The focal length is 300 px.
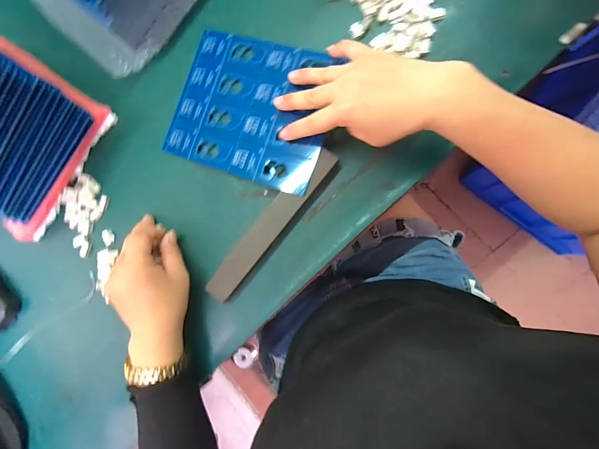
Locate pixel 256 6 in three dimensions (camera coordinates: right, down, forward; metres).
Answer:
(-0.052, -0.268, 0.373)

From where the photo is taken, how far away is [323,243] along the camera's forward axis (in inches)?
13.32

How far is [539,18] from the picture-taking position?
0.33m

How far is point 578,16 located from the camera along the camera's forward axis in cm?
32.3

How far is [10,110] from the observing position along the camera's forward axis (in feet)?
0.98

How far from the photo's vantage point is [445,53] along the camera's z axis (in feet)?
1.08

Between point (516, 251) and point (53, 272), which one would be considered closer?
point (53, 272)

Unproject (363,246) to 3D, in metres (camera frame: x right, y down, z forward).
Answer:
(0.101, 0.035, 0.480)

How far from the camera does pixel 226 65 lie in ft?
1.20

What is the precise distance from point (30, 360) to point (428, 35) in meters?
0.62

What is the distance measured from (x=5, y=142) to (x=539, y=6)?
0.58m

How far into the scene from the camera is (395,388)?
0.611ft

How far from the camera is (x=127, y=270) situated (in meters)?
0.30

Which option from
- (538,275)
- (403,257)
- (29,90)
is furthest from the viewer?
(538,275)

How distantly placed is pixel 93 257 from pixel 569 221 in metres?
0.52

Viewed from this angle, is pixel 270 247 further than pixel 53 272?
No

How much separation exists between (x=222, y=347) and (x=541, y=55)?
18.55 inches

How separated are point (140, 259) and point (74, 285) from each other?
0.16 metres

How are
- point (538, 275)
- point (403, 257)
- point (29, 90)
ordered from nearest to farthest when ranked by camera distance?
1. point (29, 90)
2. point (403, 257)
3. point (538, 275)

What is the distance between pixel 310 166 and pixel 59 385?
426 millimetres

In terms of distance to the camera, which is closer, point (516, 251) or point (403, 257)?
point (403, 257)

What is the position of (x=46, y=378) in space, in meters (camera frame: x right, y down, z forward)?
(-0.328, 0.200, 0.394)

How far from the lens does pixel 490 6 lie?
340 millimetres
